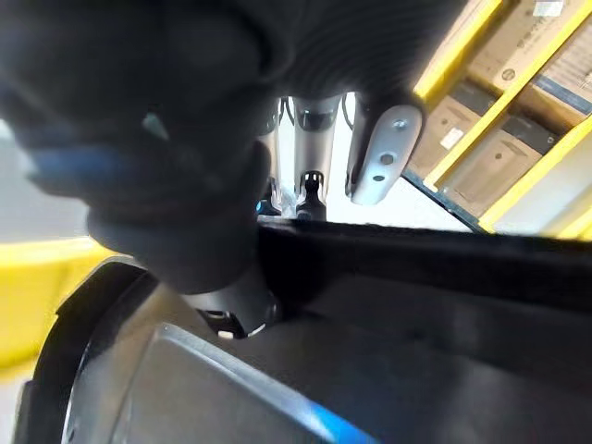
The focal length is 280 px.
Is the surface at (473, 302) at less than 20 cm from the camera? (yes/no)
Yes.

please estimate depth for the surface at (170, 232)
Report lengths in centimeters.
6.2 cm.

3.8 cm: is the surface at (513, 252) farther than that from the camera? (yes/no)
Yes.

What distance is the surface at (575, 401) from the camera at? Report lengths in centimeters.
6.1 cm.

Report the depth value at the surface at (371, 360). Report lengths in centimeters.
9.2 cm.

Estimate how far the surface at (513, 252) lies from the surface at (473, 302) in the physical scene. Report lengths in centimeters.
1.6 cm.

